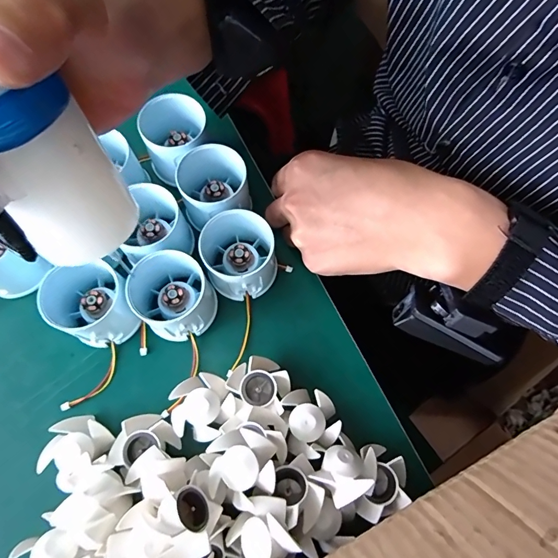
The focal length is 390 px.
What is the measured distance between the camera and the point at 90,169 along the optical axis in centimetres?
16.8

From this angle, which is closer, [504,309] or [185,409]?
[504,309]

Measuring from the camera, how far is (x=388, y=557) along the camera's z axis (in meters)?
0.189

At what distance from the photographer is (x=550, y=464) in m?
0.206

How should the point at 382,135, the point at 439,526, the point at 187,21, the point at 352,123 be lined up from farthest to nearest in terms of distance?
1. the point at 352,123
2. the point at 382,135
3. the point at 187,21
4. the point at 439,526

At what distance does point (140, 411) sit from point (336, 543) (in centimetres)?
15.6

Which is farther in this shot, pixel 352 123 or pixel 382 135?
pixel 352 123

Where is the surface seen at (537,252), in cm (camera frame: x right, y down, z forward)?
(15.0, -1.5, 22.6)

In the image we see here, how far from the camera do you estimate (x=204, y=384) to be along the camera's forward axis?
27.4 centimetres

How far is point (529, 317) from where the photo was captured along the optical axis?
0.795 ft

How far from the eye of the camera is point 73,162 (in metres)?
0.162

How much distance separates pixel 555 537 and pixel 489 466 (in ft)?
0.161

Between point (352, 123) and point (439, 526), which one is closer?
point (439, 526)

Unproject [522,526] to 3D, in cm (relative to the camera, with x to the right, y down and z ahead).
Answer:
(11.2, 11.4, 18.1)

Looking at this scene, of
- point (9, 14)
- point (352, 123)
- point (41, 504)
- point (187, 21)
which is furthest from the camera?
point (352, 123)

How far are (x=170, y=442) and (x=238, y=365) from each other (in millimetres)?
69

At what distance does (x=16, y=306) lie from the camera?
30.4 centimetres

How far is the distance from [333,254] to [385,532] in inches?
6.33

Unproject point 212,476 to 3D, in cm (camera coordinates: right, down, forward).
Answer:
(-4.1, 12.1, 23.9)

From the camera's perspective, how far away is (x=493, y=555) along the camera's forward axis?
0.174m

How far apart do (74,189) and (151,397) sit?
0.171 meters

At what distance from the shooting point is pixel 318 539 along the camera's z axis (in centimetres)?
24.5

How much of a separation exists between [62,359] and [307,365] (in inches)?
7.19
